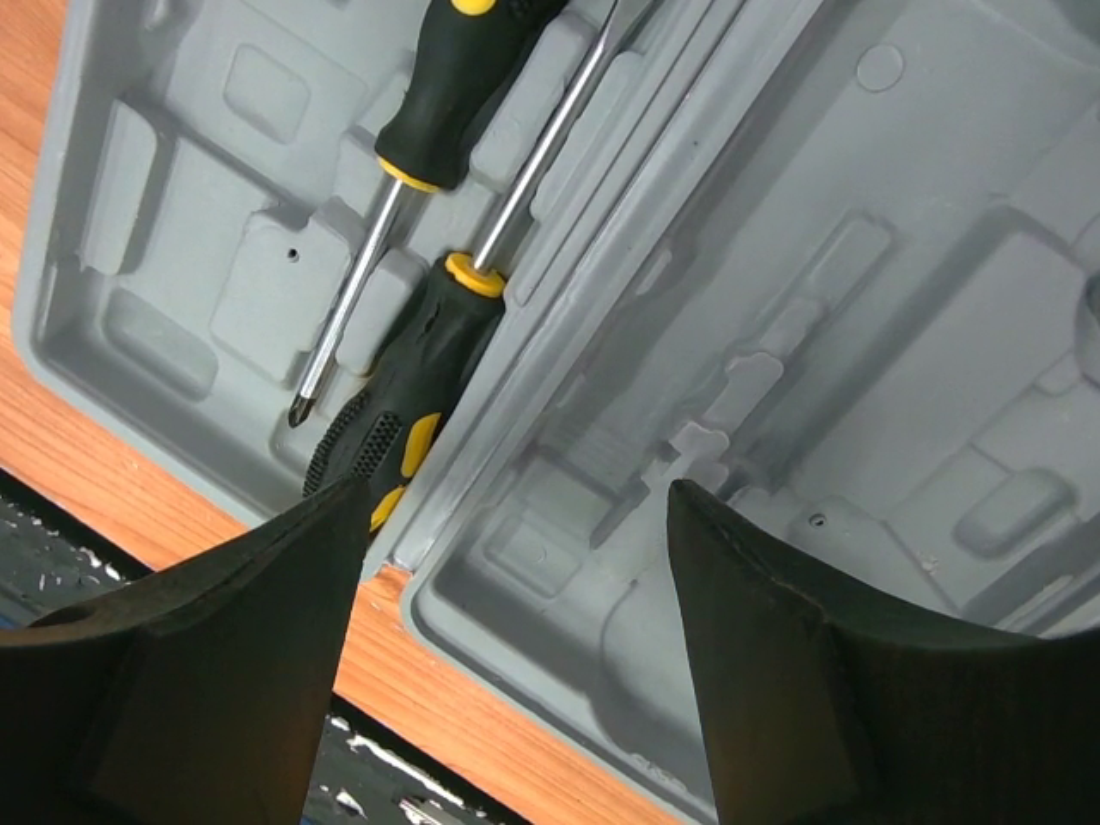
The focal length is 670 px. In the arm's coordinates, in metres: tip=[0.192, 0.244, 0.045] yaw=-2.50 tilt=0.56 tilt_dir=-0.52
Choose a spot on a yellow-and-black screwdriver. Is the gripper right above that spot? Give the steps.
Yellow-and-black screwdriver: pixel (475, 43)
Spot straight below the gripper: (542, 452)
Gap right in the picture ≈ -0.008 m
Gap up in the picture ≈ 0.091 m
Picture right, in the arm's axes = (cos(yaw), sin(yaw)) = (cos(-2.50), sin(-2.50)) = (-0.801, -0.598)
Picture up, in the arm's axes = (-sin(yaw), cos(yaw)) = (0.598, -0.801)
Move = gap right × picture right + gap up × picture up = -0.008 × (-0.801, -0.598) + 0.091 × (0.598, -0.801) = (0.061, -0.068) m
Goal = tip + move = (0.192, 0.244) + (0.061, -0.068) = (0.253, 0.176) m
Distance to move = √(0.061² + (-0.068)²) = 0.091 m
Lined up (within 0.02 m)? 0.091 ≥ 0.02, so no
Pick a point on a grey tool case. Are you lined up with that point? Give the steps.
Grey tool case: pixel (803, 296)
Spot straight below the gripper: (542, 452)
Gap right in the picture ≈ 0.058 m
Gap up in the picture ≈ 0.043 m
Picture right, in the arm's axes = (cos(yaw), sin(yaw)) = (cos(-2.50), sin(-2.50)) = (-0.801, -0.598)
Picture up, in the arm's axes = (-sin(yaw), cos(yaw)) = (0.598, -0.801)
Move = gap right × picture right + gap up × picture up = 0.058 × (-0.801, -0.598) + 0.043 × (0.598, -0.801) = (-0.021, -0.069) m
Goal = tip + move = (0.192, 0.244) + (-0.021, -0.069) = (0.171, 0.175) m
Distance to move = √((-0.021)² + (-0.069)²) = 0.072 m
Lined up (within 0.02 m)? 0.072 ≥ 0.02, so no
